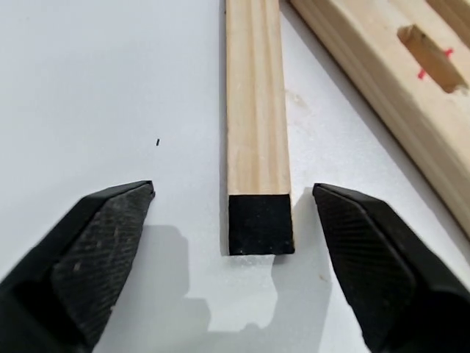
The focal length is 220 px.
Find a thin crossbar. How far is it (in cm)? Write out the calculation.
Position in the image: (256, 111)
Opposite edges: (227, 128), (286, 126)
Size in the image = √((286 - 227)² + (128 - 126)²) = 59 px
True size ≈ 2.7 cm
Distance = focal length × true size / size in the image = 220 × 2.7 / 59 = 10.1 cm
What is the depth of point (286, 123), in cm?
10.2
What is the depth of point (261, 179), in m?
0.094
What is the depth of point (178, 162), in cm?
10.6
